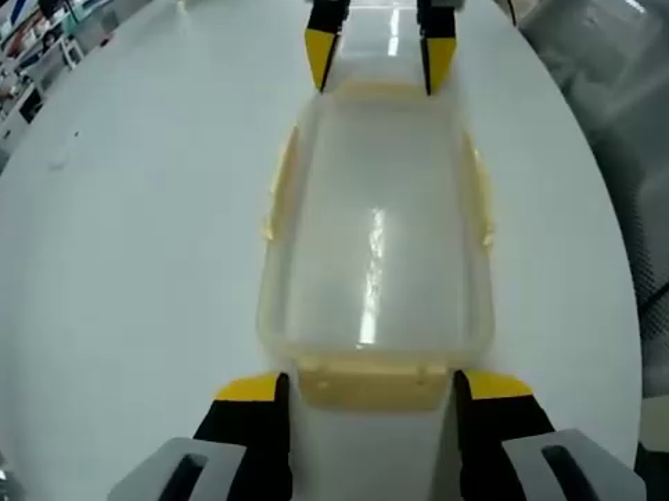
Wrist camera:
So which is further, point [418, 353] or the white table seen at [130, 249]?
the white table seen at [130, 249]
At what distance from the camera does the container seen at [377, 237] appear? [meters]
approx. 0.152 m
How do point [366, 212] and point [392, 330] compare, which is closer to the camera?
point [392, 330]
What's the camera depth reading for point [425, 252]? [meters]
approx. 0.146 m
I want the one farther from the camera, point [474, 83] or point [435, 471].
point [474, 83]
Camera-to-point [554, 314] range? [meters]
approx. 0.122 m
